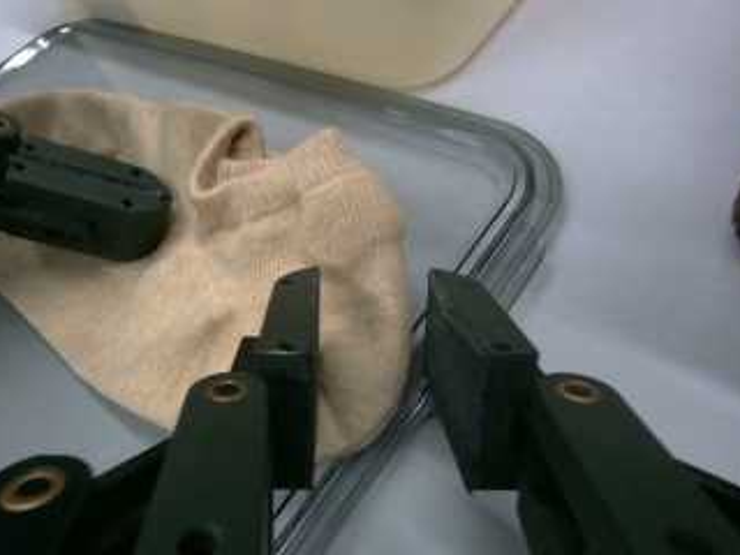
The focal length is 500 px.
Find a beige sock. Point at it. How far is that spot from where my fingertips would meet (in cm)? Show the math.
Where the fingertips would meet: pixel (371, 315), depth ≈ 11.2 cm
Beige sock: pixel (144, 320), depth ≈ 12.6 cm
Forward = object depth - fingertip depth = 12.6 - 11.2 = 1.4 cm
Right of the fingertips ≈ -5.6 cm
Down from the fingertips ≈ 0.2 cm
Distance = √(forward² + right² + down²) = √(1.4² + (-5.6)² + 0.2²) = 5.8 cm
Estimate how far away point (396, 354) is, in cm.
9.3
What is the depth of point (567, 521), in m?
0.060
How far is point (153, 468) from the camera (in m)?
0.064
